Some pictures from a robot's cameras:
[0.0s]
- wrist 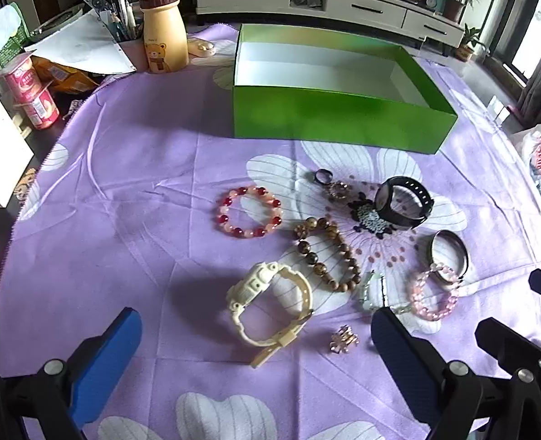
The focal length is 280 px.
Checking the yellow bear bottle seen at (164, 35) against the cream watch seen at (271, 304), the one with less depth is the cream watch.
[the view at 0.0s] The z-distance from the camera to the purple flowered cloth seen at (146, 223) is 0.25 m.
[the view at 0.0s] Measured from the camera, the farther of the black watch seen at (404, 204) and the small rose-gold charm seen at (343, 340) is the black watch.
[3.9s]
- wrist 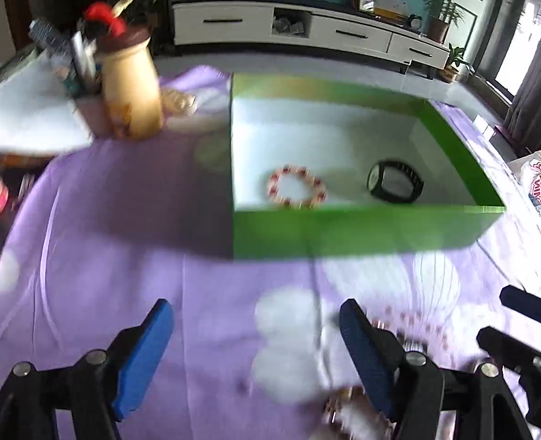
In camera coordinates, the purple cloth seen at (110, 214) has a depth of 0.24 m.
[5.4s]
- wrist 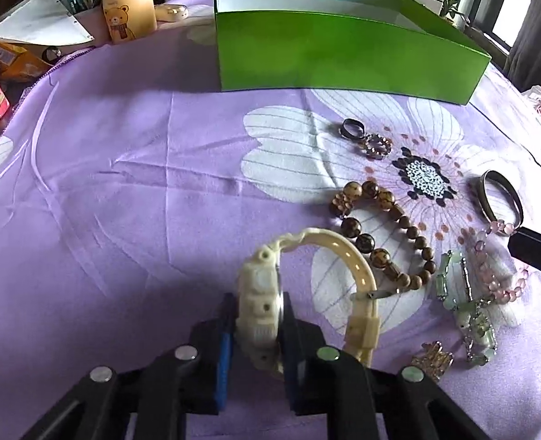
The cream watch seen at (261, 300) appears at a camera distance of 0.10 m.
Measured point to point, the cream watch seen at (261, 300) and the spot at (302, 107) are 0.17 m apart.
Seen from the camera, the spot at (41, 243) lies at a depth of 0.14 m.
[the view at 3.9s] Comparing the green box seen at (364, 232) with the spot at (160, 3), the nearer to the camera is the green box seen at (364, 232).
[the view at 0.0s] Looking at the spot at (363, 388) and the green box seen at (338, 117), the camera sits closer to the spot at (363, 388).
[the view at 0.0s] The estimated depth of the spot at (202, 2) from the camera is 1.35 m.
